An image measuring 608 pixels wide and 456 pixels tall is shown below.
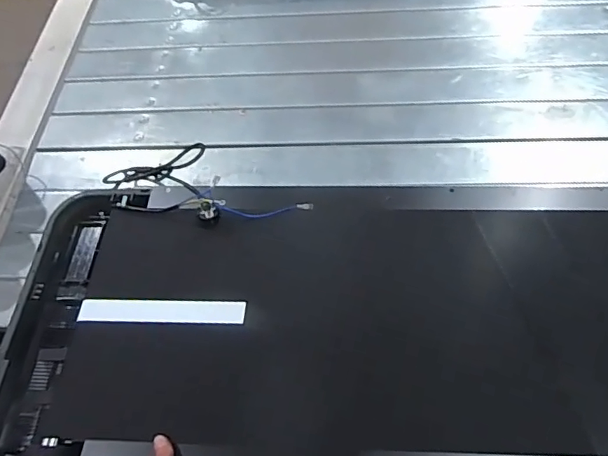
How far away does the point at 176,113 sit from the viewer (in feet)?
3.652

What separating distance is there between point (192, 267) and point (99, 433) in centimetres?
27.5

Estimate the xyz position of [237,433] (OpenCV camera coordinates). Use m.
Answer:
(-0.098, 0.313, 0.762)

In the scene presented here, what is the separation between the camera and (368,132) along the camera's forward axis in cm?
101.9

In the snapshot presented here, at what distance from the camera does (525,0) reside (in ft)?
3.722

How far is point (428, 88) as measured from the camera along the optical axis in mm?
1030

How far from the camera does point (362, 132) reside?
1.021m

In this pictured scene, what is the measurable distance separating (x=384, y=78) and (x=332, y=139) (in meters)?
0.180

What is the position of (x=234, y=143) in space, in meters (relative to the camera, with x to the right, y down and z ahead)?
(-0.134, -0.166, 1.005)

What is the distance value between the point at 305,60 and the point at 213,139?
0.345 m

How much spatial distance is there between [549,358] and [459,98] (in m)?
0.563

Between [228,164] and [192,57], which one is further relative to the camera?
[192,57]

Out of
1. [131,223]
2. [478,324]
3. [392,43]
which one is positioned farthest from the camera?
[392,43]

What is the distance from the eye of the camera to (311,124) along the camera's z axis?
104.3 centimetres

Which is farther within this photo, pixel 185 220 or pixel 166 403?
pixel 185 220

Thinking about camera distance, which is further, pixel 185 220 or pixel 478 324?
pixel 185 220

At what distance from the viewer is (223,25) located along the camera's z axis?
1.247 meters

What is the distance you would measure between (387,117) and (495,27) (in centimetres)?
38.1

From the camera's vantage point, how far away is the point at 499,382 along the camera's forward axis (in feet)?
2.246

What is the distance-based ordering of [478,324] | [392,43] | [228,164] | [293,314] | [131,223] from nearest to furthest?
[478,324] < [293,314] < [131,223] < [228,164] < [392,43]

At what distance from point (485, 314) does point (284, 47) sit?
827 mm

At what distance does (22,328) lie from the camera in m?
0.856

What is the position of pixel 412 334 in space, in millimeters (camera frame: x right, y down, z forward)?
(174, 168, 767)
